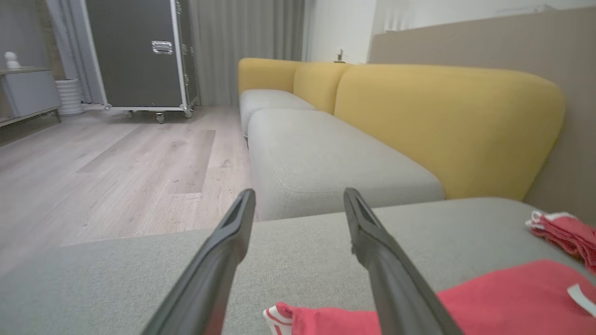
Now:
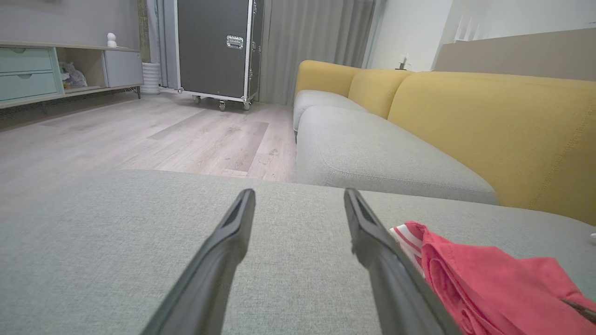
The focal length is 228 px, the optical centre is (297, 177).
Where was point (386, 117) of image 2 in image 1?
[333, 112]
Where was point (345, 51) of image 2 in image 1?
[283, 43]
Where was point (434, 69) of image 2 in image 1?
[369, 59]
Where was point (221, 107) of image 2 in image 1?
[159, 119]
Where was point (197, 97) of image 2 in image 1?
[129, 112]
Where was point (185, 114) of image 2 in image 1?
[118, 134]
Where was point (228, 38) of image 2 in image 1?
[154, 44]
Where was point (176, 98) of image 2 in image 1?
[104, 116]
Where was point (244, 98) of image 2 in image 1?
[183, 107]
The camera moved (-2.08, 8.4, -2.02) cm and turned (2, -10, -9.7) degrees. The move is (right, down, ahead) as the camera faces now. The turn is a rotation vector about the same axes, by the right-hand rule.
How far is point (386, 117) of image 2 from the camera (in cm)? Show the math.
Same point in image 1: (333, 112)
Lens distortion: small
With the camera's turn undone = (333, 112) rotated by (-2, 10, 9.7) degrees = (385, 128)
Parallax in y = 128 − 117 = 11 px
Pixels from centre = 128 − 177 = -49 px
Depth = (focal length × move down − pixels from centre × move ahead) ÷ parallax = (228 × 8.4 − (-49) × (-2.02)) ÷ 11 = (1915.2 − 98.98) ÷ 11 = 1816.22 ÷ 11 = 165.1 cm
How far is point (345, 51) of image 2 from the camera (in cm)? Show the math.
Same point in image 1: (283, 43)
Lens distortion: small
With the camera's turn undone = (283, 43) rotated by (-2, 10, 9.7) degrees = (345, 55)
Parallax in y = 55 − 51 = 4 px, too small to triangulate
Depth by eye ≈ 330.9 cm
